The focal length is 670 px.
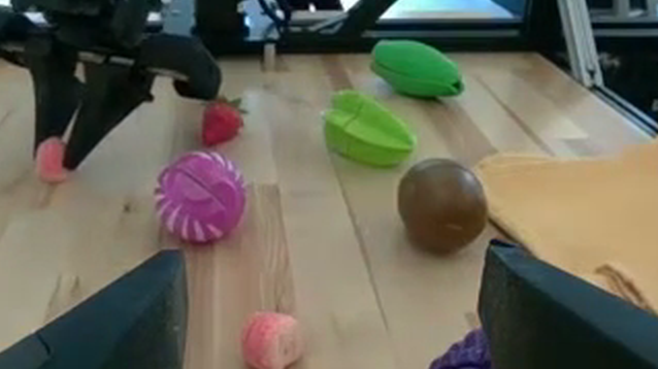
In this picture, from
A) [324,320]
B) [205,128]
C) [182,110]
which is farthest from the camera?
[182,110]

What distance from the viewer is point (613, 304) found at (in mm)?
86

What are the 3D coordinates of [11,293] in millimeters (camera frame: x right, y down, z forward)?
(-173, 60, 350)

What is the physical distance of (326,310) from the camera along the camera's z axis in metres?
0.358

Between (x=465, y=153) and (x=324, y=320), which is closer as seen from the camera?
(x=324, y=320)

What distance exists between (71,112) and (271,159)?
0.152 meters

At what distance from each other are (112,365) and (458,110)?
0.568 meters

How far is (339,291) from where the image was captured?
373 mm

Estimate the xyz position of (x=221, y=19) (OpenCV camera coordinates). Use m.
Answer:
(-0.116, -0.178, 0.708)

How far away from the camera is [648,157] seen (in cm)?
50.1

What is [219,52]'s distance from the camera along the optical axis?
719 millimetres

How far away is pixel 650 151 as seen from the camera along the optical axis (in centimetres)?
50.7

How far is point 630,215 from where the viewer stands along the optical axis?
17.48 inches

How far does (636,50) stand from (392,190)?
487mm

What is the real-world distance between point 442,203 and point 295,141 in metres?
0.179

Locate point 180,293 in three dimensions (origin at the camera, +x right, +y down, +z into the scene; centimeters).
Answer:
(-2.2, 1.6, 9.7)

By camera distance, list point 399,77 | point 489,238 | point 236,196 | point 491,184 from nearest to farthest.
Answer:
1. point 236,196
2. point 489,238
3. point 491,184
4. point 399,77

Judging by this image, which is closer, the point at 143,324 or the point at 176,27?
the point at 143,324

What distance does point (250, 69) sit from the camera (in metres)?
0.685

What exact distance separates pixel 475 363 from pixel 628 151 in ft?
0.962

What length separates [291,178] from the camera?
48.4cm

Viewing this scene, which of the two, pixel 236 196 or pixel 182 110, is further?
pixel 182 110

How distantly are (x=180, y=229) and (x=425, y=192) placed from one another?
145 mm
